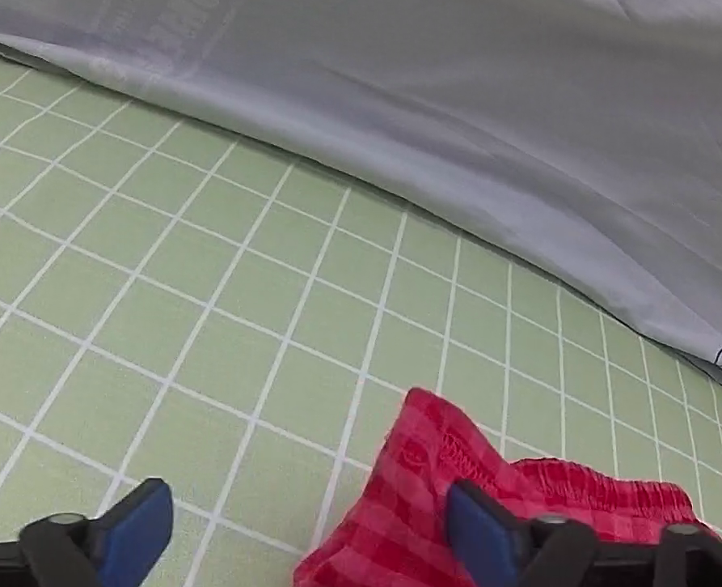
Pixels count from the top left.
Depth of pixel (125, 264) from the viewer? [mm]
It's about 255 mm away.
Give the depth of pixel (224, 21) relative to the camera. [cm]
Somewhere near 32.7 cm.
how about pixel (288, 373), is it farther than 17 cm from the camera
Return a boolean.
true
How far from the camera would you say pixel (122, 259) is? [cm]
Approximately 25.6 cm.
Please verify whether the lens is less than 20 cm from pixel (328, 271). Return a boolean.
false
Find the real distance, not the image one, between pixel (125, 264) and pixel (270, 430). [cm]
Best guess: 10.0 cm.
